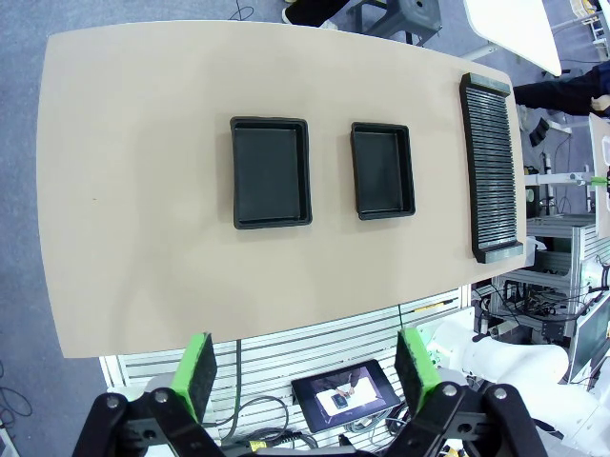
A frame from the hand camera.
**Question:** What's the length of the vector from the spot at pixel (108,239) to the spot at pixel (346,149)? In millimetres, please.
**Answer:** About 470 millimetres.

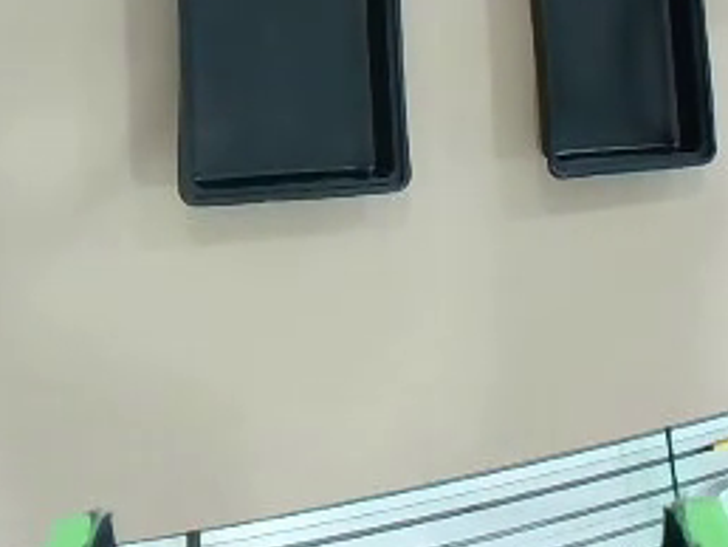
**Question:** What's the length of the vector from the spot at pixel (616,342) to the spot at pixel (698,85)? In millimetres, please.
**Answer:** About 191 millimetres.

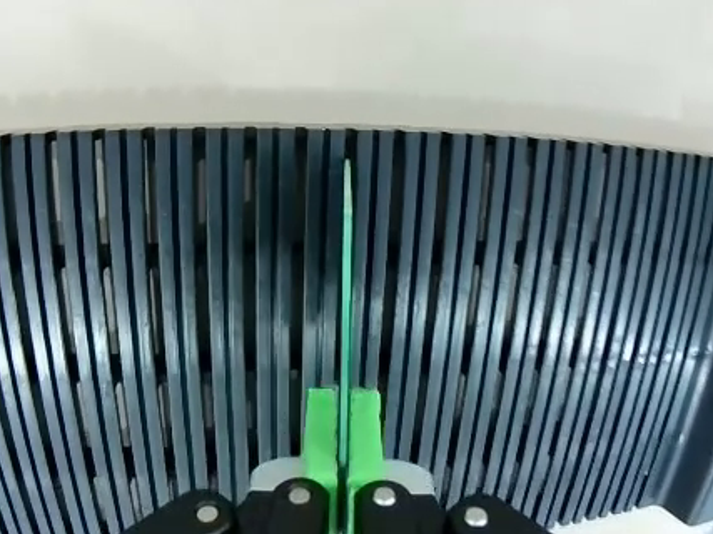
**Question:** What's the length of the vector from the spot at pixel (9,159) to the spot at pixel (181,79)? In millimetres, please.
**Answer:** About 64 millimetres.

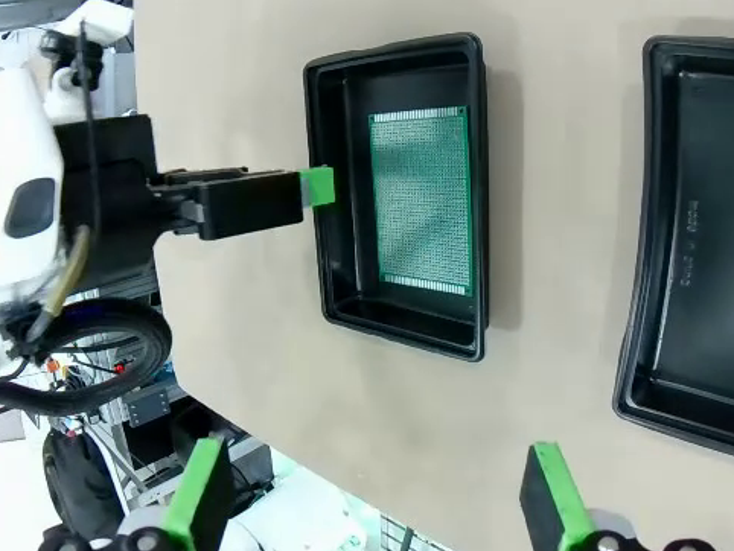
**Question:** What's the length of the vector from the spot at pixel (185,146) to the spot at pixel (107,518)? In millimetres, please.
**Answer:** About 1518 millimetres.

